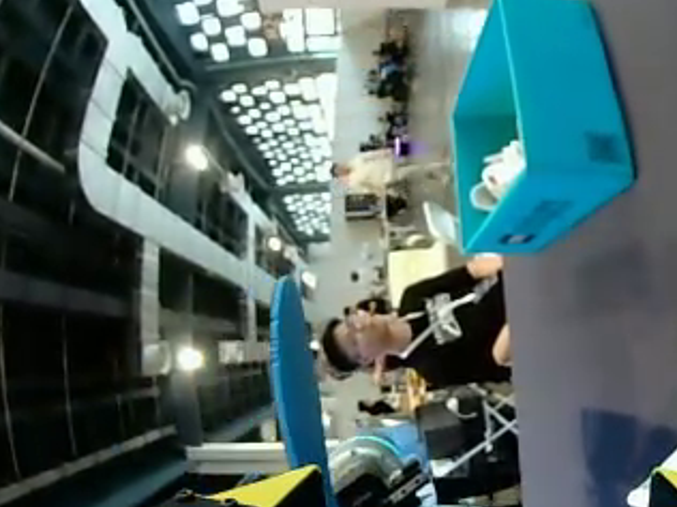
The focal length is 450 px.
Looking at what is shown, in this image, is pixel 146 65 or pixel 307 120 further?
pixel 307 120

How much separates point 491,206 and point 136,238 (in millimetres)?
6988

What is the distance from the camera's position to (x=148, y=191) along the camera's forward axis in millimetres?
7081

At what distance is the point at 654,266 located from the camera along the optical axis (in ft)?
1.321

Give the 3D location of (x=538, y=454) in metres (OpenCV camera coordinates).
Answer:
(0.387, 0.408, 0.776)

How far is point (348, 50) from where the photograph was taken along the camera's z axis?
297.89 inches

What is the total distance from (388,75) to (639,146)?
25.376 ft

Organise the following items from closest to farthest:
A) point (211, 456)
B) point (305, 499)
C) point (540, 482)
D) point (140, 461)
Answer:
point (305, 499) → point (540, 482) → point (140, 461) → point (211, 456)

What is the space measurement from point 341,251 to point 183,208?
3.036 m

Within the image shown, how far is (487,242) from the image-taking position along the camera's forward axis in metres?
0.710

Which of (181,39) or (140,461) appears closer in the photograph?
(140,461)

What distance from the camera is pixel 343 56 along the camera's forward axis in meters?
7.617

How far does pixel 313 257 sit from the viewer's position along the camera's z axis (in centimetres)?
871.9

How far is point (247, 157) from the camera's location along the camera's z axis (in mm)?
8812

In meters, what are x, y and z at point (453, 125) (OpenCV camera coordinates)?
(0.217, -0.263, 0.867)

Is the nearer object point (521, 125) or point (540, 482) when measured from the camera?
point (521, 125)

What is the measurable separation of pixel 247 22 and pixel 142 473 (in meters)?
7.199

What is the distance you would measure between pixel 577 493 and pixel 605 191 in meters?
0.502

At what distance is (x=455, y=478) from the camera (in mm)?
2593

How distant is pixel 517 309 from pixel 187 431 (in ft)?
24.537

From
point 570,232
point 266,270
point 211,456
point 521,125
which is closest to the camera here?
point 521,125

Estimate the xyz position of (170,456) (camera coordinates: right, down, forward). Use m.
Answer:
(-3.052, 3.151, 6.695)

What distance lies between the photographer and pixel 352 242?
800.3 centimetres
